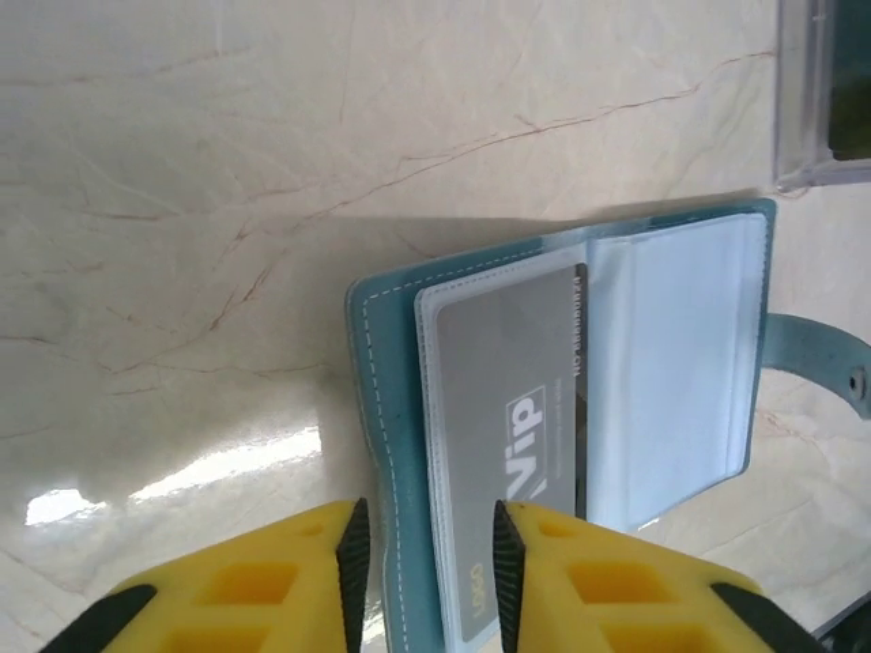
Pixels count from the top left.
fingertips → the teal-blue bifold card holder at (388, 380): 3.0 cm
